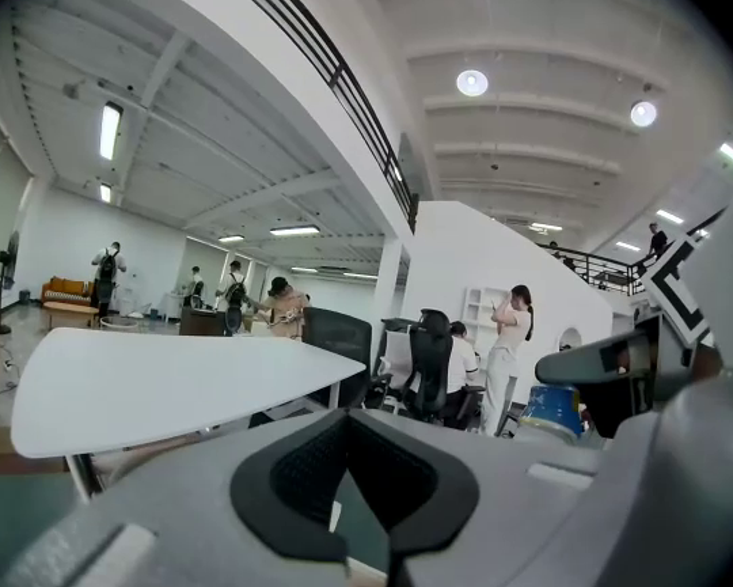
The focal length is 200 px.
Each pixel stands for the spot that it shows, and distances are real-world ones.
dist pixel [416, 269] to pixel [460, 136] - 13.5 feet
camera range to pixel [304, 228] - 11.4 feet
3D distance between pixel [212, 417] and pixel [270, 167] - 9.6 feet
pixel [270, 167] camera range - 7.6 feet
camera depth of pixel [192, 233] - 13.8 feet
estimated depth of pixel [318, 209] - 11.2 feet
